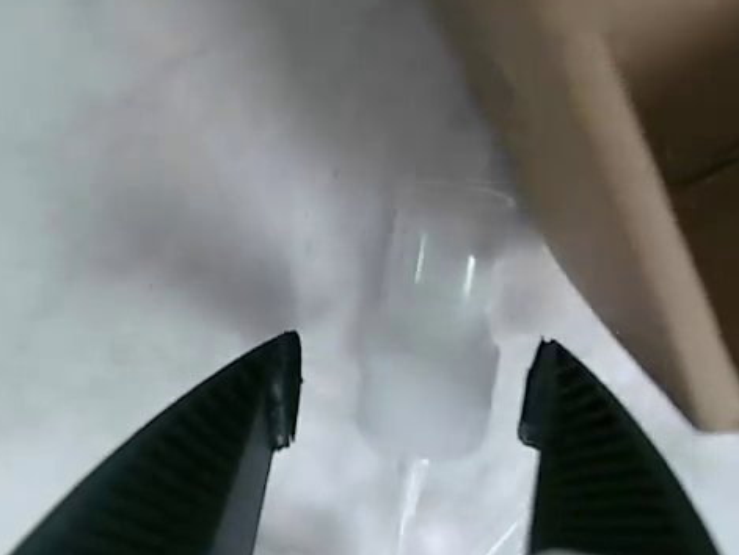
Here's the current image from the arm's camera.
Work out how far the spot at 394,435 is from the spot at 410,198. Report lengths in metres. About 0.051 metres, straight-line.
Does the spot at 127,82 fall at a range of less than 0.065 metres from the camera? no
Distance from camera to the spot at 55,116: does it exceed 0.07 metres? yes
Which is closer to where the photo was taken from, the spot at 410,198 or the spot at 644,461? It looks like the spot at 644,461 is nearer.
